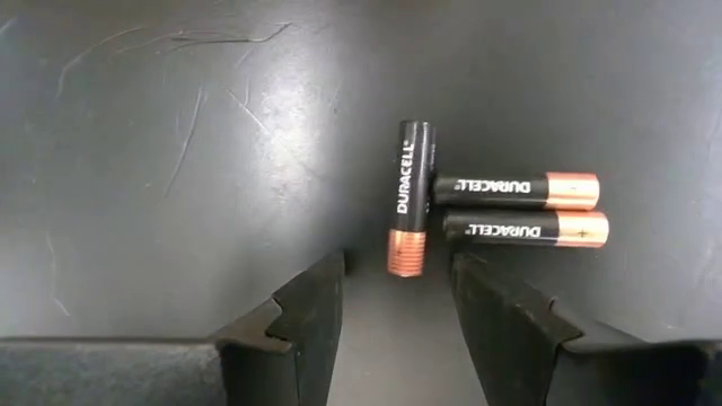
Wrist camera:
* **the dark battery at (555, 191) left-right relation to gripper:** right
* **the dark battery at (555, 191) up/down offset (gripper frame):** 2 centimeters up
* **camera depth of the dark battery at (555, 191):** 11 centimeters
